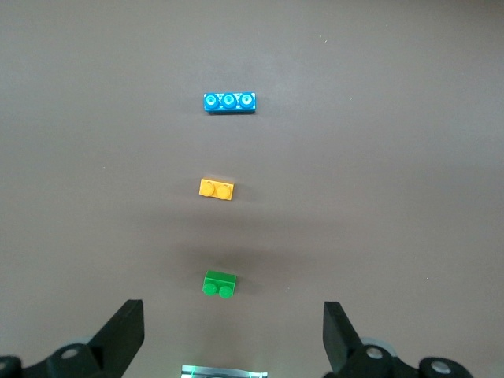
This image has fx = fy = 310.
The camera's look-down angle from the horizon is 81°.
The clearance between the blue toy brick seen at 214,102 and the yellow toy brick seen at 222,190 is 123 mm.
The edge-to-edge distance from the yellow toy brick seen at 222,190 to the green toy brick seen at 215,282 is 164 mm.
